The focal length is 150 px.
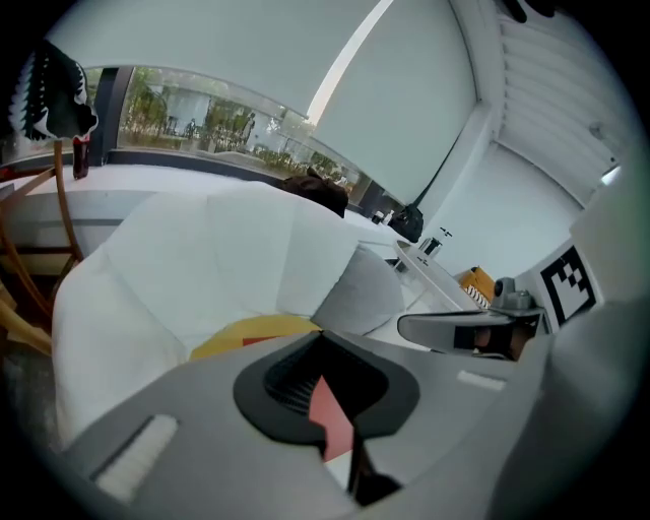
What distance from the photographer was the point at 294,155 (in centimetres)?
70.2

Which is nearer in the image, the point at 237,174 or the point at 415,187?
the point at 237,174

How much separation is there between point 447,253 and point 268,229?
302.5 centimetres

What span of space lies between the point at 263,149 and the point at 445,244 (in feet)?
9.69

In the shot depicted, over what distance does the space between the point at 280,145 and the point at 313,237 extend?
21.18 inches

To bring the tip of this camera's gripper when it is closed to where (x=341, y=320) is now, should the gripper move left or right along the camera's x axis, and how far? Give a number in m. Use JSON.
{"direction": "right", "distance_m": 0.051}

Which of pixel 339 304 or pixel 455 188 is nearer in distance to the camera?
pixel 339 304

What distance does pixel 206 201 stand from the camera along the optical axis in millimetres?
310

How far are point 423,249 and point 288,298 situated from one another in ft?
7.99

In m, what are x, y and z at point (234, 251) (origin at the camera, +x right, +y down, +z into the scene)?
(-0.212, -0.012, 0.341)

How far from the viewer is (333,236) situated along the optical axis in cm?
47.7

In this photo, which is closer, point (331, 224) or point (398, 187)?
point (331, 224)

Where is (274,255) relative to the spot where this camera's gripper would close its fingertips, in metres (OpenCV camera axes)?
(-0.135, -0.056, 0.293)

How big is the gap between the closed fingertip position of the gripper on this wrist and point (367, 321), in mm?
366

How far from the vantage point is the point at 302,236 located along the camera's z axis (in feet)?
1.44

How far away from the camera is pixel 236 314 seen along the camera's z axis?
0.35 m

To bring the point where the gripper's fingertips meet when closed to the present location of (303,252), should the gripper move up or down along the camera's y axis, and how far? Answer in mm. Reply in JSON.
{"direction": "up", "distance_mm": 65}

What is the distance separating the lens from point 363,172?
2.889 feet

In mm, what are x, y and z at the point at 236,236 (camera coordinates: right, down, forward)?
(-209, -49, 344)

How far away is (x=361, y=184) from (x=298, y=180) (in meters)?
0.77

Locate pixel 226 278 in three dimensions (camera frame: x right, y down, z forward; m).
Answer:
(-0.227, 0.054, 0.331)

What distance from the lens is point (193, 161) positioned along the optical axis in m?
0.48

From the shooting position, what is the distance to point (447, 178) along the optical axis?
144.6 cm

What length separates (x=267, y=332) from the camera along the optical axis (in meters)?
0.35

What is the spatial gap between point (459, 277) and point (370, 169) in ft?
8.86

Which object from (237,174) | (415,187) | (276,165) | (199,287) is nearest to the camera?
(199,287)

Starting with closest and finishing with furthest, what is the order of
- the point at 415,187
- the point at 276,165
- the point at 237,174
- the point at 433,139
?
the point at 237,174, the point at 276,165, the point at 433,139, the point at 415,187
